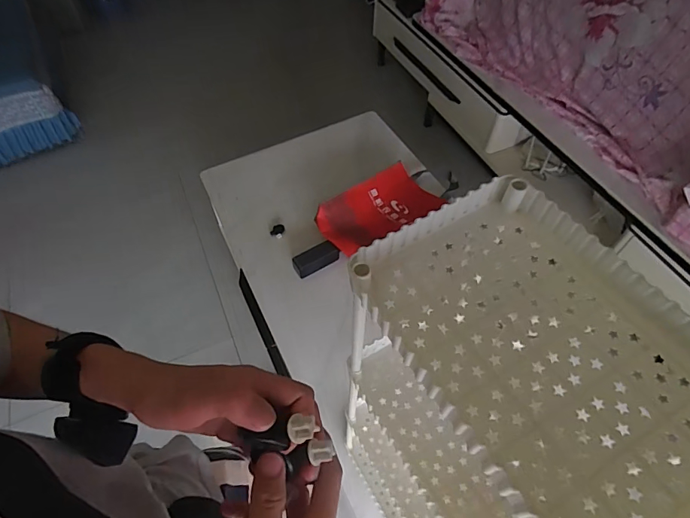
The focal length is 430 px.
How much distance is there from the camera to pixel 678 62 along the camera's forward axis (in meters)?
1.32

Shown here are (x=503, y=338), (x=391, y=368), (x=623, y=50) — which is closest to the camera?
(x=503, y=338)

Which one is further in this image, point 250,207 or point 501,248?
point 250,207

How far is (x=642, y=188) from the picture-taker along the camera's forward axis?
1429mm

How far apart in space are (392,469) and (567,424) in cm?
47.3

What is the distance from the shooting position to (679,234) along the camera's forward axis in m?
1.31

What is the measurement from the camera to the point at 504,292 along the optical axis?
0.39 metres

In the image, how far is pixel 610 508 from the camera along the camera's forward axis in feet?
0.98

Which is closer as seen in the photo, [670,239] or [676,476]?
[676,476]

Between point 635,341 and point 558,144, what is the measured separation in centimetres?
152.2

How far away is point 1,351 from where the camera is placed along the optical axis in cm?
32.3

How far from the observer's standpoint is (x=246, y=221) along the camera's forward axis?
139.1 centimetres

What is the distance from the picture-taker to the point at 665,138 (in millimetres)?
1408

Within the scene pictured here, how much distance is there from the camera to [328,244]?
1234mm

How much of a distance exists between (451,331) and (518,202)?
151 mm

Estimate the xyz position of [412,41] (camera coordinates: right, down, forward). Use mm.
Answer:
(333, -1086, 2182)

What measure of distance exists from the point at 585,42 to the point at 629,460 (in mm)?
1640

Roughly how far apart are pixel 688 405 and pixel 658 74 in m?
1.42

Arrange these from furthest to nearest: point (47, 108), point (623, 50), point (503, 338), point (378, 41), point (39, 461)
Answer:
1. point (378, 41)
2. point (47, 108)
3. point (623, 50)
4. point (503, 338)
5. point (39, 461)

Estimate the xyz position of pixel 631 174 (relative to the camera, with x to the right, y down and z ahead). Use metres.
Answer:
(0.911, -0.270, 1.446)

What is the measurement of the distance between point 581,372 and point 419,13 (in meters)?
2.21

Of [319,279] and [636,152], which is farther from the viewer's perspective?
[636,152]

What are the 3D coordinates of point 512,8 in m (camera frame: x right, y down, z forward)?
(0.663, -1.001, 1.778)
